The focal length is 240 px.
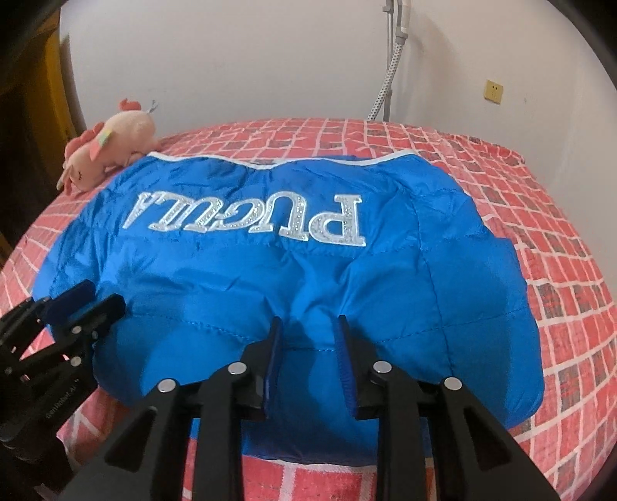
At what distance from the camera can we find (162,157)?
0.835 ft

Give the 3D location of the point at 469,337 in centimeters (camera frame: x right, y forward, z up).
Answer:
(8.4, 9.8, -3.9)

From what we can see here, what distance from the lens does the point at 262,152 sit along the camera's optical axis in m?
0.370

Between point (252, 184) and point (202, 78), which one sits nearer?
point (252, 184)

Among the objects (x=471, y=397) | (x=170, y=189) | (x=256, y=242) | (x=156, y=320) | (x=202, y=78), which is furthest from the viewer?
(x=202, y=78)

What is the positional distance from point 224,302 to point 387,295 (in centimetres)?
9.0

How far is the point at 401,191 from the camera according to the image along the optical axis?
186 millimetres

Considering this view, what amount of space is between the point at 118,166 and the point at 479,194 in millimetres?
813

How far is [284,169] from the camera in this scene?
225mm

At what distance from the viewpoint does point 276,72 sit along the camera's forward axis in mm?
697

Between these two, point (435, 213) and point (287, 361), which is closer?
point (287, 361)

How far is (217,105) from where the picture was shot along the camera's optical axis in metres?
0.821

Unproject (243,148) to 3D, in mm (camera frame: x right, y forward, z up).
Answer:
(-119, 392, 212)

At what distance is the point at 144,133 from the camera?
422mm

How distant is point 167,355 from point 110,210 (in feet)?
0.668

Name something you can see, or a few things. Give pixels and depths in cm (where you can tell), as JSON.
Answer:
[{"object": "wall pole", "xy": [393, 69], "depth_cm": 50.3}, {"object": "pink plush toy", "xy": [112, 138]}, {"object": "blue quilted jacket", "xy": [231, 276], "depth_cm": 13.6}, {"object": "red brick-pattern bed", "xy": [559, 270]}]

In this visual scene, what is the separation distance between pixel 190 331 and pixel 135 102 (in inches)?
26.12

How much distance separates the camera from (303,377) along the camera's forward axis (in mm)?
104
